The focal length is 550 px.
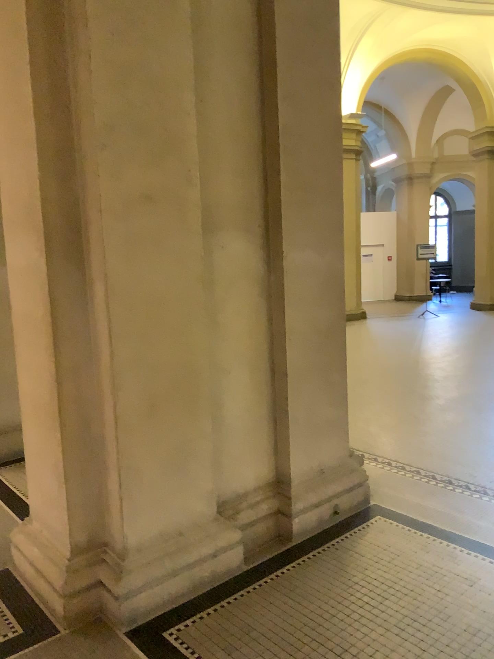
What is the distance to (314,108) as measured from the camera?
306cm

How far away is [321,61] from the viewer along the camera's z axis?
307 centimetres

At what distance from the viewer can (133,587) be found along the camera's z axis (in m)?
2.44

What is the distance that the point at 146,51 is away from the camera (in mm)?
2412

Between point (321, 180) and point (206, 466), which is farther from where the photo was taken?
point (321, 180)

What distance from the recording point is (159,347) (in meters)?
2.54

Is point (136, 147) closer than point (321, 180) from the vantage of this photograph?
Yes

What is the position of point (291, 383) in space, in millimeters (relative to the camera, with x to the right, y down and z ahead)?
(256, 350, 3123)

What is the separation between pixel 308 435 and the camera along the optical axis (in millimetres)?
3287

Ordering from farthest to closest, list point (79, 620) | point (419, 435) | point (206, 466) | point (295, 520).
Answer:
point (419, 435) > point (295, 520) > point (206, 466) > point (79, 620)

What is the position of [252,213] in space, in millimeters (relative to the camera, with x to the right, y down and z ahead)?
(34, -599, 3018)

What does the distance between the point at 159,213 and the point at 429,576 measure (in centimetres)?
219

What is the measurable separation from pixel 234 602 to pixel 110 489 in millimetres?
784

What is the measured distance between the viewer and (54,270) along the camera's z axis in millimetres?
2424

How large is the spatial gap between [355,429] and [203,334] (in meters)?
2.60

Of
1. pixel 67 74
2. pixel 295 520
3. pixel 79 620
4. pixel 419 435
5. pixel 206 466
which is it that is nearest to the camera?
pixel 67 74

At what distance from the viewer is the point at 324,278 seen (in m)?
3.25

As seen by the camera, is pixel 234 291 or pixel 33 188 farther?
pixel 234 291

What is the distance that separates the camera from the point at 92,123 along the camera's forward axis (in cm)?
229

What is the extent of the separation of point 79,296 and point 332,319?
1.55 m

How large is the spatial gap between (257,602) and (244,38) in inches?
112

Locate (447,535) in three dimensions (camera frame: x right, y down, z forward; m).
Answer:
(1.14, 1.20, 3.09)

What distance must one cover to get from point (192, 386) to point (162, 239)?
73 centimetres
